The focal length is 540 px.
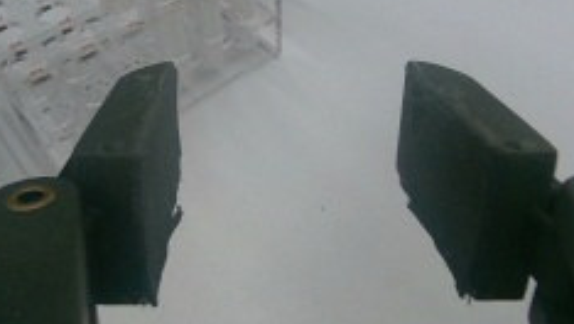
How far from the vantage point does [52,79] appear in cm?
23.2

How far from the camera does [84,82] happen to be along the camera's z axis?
247 millimetres

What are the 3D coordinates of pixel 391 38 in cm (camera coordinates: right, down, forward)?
(6.6, -7.9, 33.8)

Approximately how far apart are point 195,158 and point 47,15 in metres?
0.103

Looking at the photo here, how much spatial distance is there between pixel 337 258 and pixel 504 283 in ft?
0.536

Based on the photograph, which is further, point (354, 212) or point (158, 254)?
point (354, 212)

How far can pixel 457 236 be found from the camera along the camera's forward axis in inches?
3.40

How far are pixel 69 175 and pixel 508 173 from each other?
2.41 inches

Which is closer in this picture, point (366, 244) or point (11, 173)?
point (366, 244)

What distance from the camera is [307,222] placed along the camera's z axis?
25.7 cm

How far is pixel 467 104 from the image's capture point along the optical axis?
86 mm

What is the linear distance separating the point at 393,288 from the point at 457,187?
162mm

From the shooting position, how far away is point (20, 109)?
22.8 centimetres

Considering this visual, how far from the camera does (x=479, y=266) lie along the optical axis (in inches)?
3.28

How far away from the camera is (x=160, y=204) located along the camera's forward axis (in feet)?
0.283

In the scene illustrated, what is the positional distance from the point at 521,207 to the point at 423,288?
0.168m

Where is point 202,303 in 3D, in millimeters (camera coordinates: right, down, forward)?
(-37, 60, 233)

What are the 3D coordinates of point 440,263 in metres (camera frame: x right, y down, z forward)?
(0.067, 0.044, 0.244)

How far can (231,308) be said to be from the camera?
231 millimetres

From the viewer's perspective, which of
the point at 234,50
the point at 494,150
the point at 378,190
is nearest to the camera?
the point at 494,150

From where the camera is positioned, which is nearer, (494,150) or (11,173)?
(494,150)

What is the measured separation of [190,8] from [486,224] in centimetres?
22.1

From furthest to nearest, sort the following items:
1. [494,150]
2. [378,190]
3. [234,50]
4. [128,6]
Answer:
1. [234,50]
2. [378,190]
3. [128,6]
4. [494,150]
